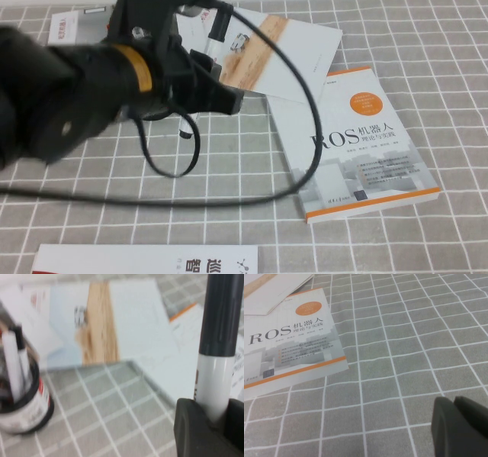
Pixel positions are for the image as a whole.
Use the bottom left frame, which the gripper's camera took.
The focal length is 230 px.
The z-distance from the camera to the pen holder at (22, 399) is 288 millimeters.
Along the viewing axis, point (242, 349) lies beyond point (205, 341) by 328 millimeters.
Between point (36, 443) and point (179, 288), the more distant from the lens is point (179, 288).
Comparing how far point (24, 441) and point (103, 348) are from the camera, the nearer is point (24, 441).
